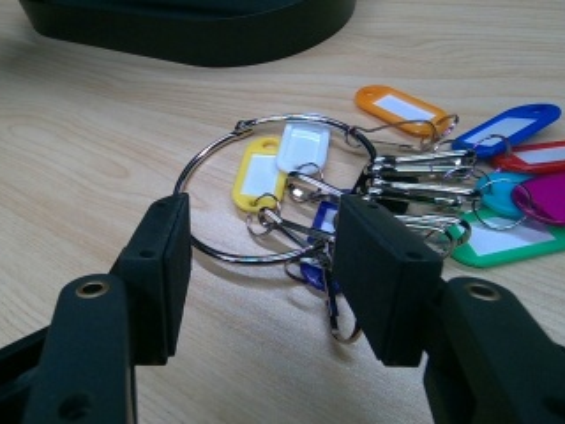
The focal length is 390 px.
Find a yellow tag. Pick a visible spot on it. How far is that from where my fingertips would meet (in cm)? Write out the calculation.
Where the fingertips would meet: pixel (262, 234), depth ≈ 11.2 cm
Yellow tag: pixel (260, 179), depth ≈ 16.9 cm
Forward = object depth - fingertip depth = 16.9 - 11.2 = 5.7 cm
Right of the fingertips ≈ 0.3 cm
Down from the fingertips ≈ -2.1 cm
Total distance = sqrt(forward^2 + right^2 + down^2) = sqrt(5.7^2 + 0.3^2 + (-2.1)^2) = 6.1 cm
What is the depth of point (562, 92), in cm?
17.8
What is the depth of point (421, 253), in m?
0.072
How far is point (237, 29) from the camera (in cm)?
21.8
